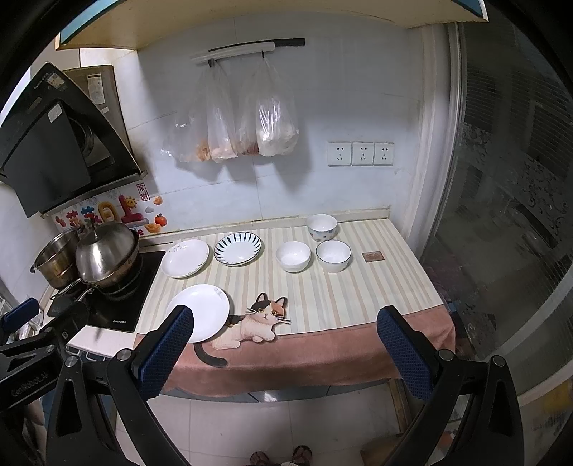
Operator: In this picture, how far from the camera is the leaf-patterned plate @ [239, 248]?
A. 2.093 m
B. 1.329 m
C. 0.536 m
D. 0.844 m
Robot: D
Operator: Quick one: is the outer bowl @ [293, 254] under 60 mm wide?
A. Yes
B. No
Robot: B
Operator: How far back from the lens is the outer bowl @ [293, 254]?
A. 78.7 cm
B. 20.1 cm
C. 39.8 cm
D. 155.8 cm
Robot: A
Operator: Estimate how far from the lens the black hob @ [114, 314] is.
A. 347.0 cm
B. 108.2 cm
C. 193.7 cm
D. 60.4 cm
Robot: D
